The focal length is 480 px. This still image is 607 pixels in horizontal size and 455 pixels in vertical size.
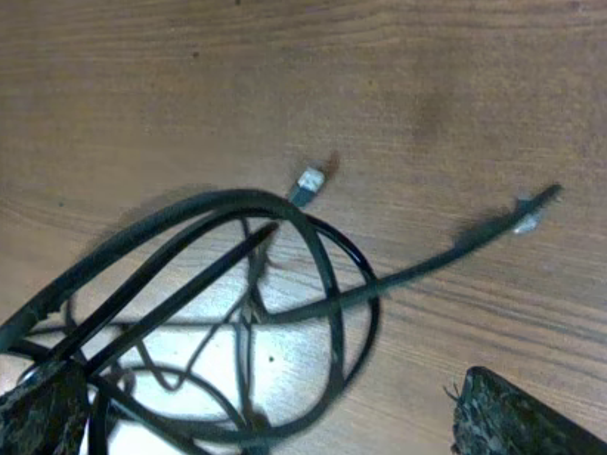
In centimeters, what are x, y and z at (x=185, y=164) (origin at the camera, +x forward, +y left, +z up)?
(37.8, 9.5, 5.0)

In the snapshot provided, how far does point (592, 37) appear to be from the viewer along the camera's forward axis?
0.726 feet

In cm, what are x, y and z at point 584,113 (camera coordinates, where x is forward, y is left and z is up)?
(22.9, -13.2, 5.4)

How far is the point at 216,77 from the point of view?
13.52 inches

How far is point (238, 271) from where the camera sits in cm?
36.6

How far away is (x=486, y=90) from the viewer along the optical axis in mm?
250

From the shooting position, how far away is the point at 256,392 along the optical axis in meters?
0.384

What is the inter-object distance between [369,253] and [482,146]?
9.3cm

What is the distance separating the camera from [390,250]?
0.974 ft

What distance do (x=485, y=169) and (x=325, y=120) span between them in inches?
3.96

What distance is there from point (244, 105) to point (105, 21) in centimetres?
16.9

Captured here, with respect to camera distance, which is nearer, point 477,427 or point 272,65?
point 477,427

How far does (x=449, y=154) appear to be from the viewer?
0.873 feet

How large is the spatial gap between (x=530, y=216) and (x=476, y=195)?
0.094 feet

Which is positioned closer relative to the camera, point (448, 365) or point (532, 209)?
point (532, 209)

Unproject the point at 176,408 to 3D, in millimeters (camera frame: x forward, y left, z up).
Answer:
(439, 117, -166)

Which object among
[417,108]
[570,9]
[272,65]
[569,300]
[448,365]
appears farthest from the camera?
[272,65]

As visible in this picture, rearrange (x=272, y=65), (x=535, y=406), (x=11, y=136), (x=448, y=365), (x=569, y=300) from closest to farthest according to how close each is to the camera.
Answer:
1. (x=535, y=406)
2. (x=569, y=300)
3. (x=448, y=365)
4. (x=272, y=65)
5. (x=11, y=136)

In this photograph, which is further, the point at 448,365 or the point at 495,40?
the point at 448,365

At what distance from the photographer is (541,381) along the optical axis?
0.265 m

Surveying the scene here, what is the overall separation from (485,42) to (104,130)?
1.080 ft

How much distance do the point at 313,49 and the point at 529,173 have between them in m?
0.146

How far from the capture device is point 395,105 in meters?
0.277
